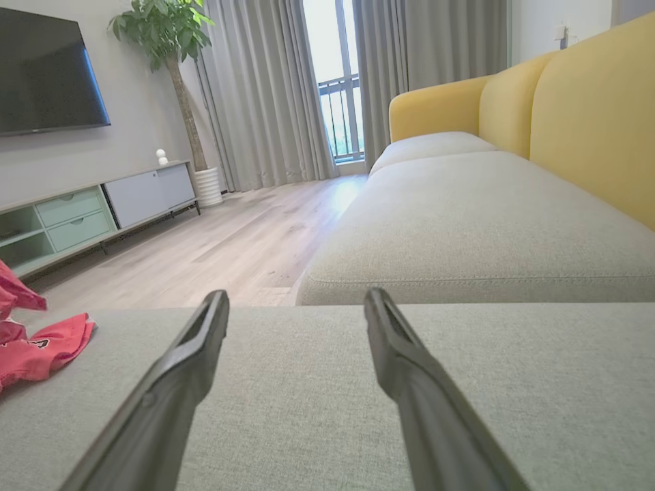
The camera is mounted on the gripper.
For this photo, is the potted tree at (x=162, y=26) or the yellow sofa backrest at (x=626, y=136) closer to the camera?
yellow sofa backrest
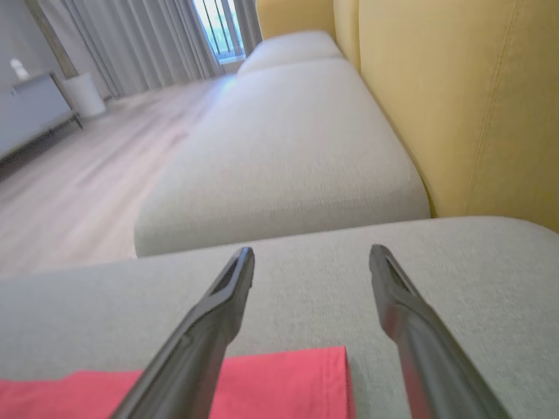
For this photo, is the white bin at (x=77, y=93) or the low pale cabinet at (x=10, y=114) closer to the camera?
low pale cabinet
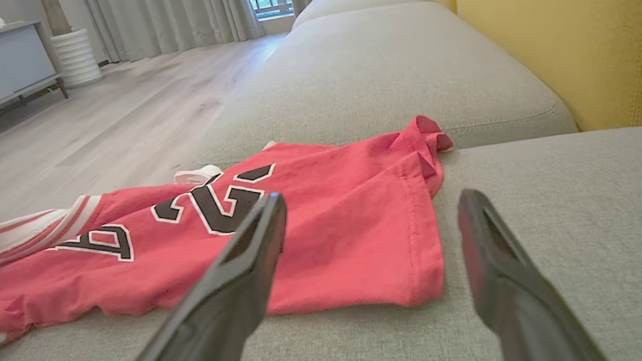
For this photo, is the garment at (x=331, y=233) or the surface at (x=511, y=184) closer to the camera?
garment at (x=331, y=233)
